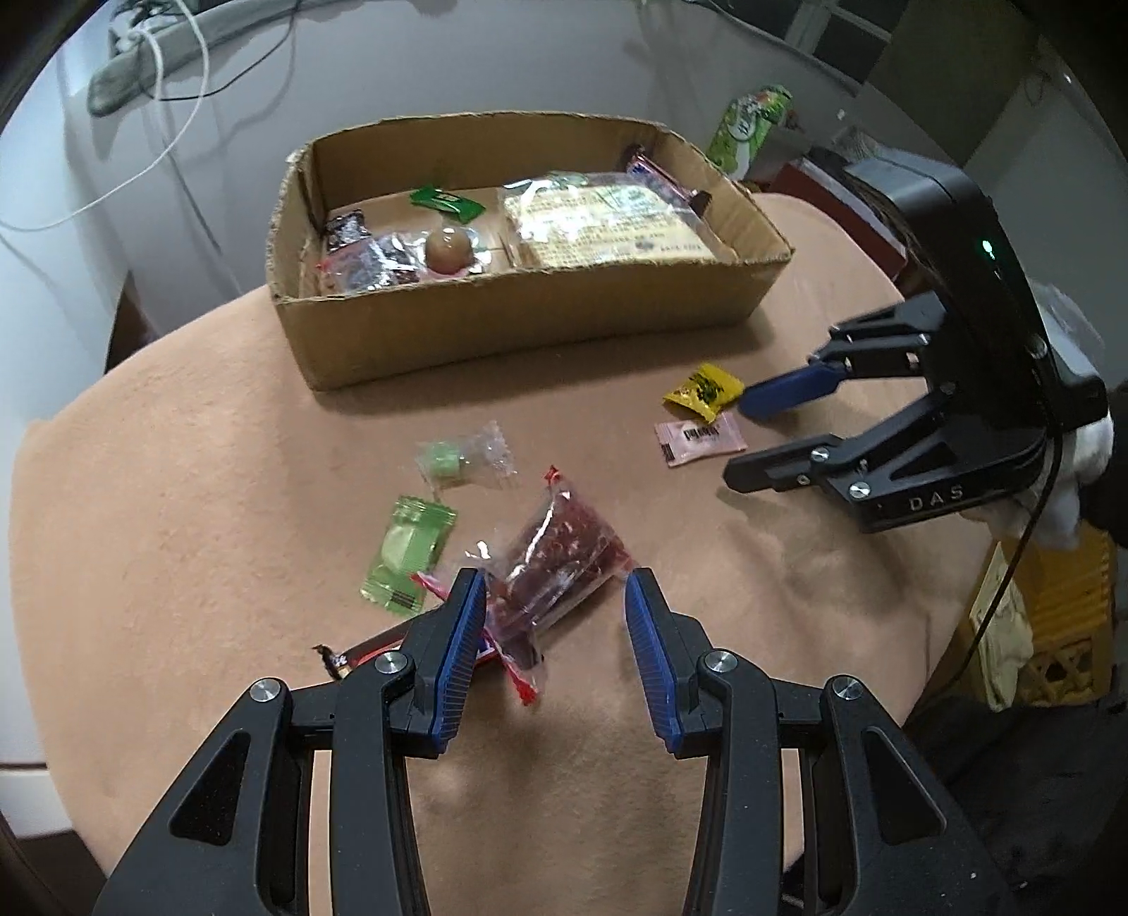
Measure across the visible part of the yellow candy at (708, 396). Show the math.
Actual size ≈ 2.2 cm
Opposite edges: (689, 377), (720, 408)
Size in pixels = √((720 - 689)² + (408 - 377)²) = 44 px
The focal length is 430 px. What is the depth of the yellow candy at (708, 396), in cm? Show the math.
Depth = focal length · actual size / size in pixels = 430 · 2.2 / 44 = 21.5 cm
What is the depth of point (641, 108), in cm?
56.2
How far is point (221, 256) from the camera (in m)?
0.440
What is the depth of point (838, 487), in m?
0.127
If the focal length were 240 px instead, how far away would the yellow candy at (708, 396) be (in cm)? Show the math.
Depth = focal length · actual size / size in pixels = 240 · 2.2 / 44 = 12.0 cm
